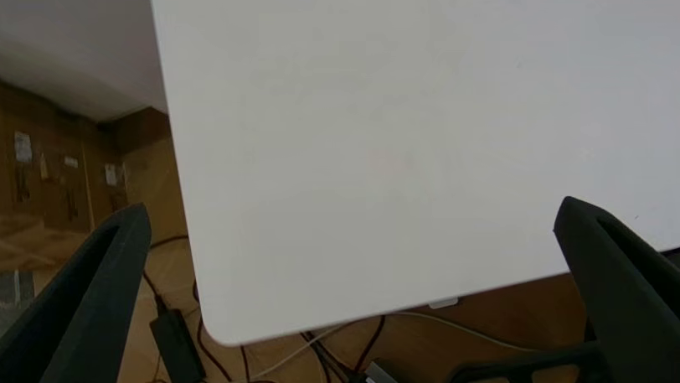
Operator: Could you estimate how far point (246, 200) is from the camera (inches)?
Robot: around 19.6in
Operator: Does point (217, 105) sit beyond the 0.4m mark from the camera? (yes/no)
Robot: yes
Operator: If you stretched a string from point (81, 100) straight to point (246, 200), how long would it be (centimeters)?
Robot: around 101.0cm
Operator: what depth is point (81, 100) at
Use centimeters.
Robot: around 131.7cm
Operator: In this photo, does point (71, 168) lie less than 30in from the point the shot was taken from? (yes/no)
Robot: no
